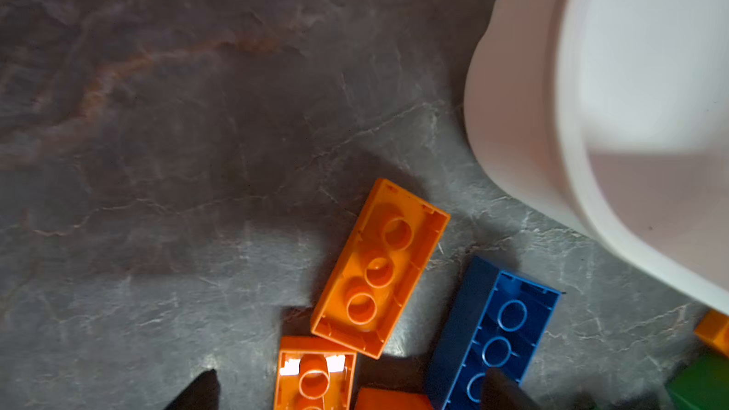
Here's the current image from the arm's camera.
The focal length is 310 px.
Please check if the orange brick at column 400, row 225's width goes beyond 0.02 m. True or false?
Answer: True
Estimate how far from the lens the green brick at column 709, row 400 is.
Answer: About 0.166 m
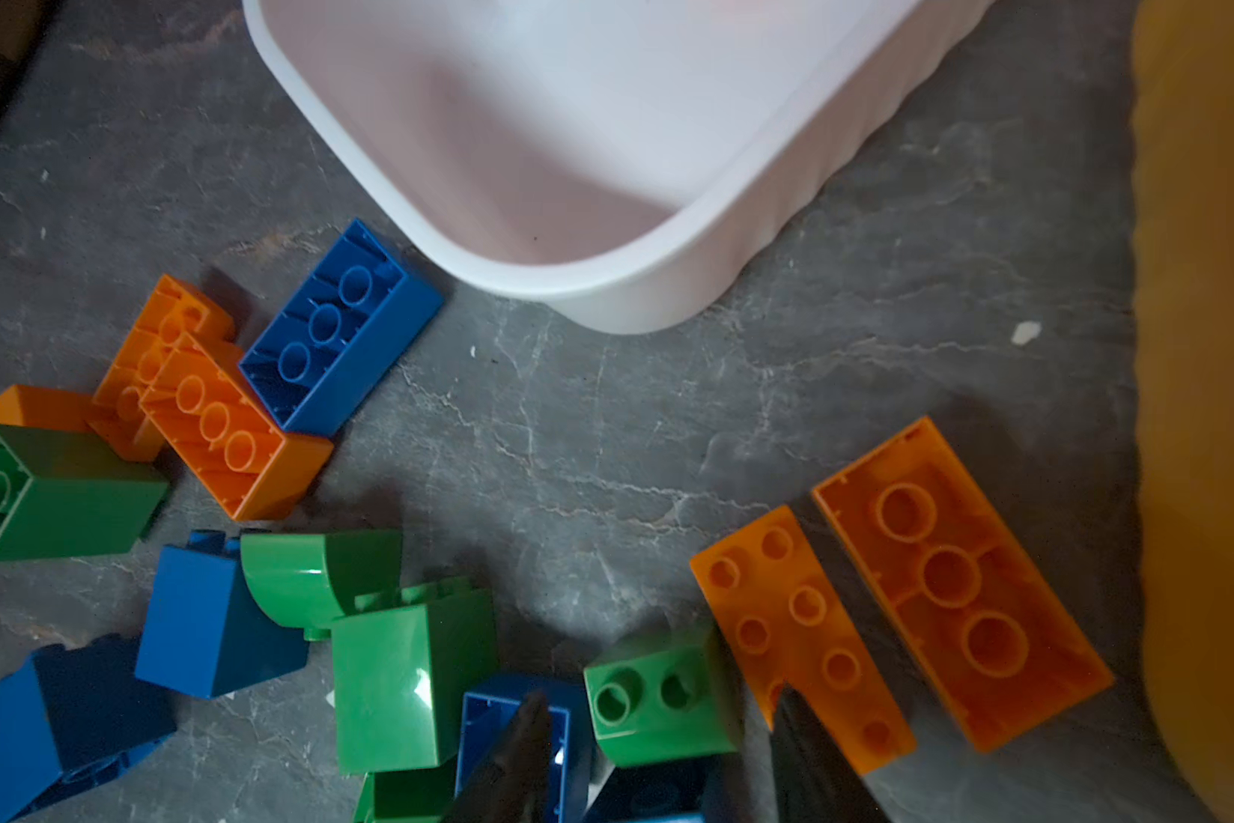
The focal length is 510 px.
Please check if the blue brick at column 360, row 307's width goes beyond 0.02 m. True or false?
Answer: True
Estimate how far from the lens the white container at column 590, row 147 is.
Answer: About 0.174 m
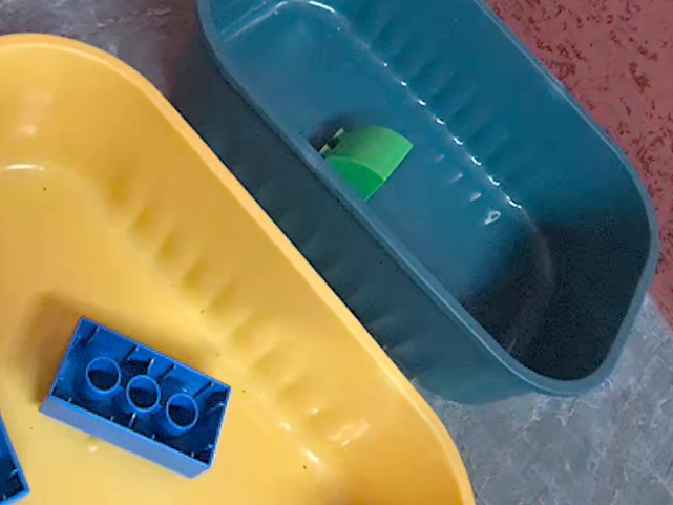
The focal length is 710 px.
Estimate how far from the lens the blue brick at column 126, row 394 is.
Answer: About 0.257 m
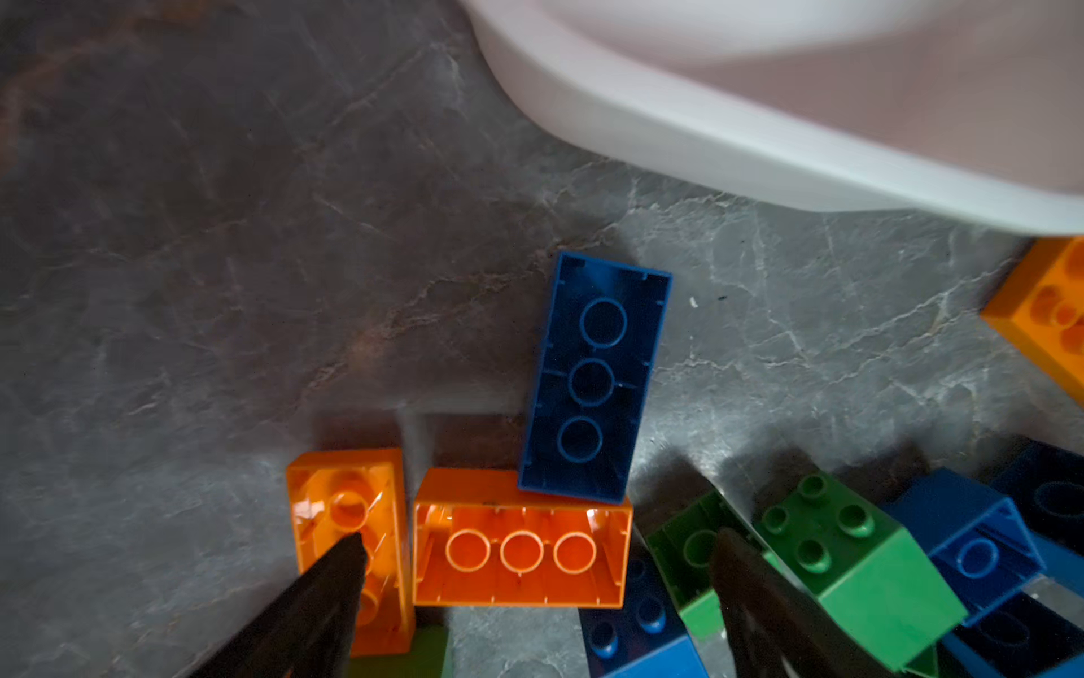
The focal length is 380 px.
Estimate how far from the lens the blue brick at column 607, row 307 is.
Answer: About 0.109 m
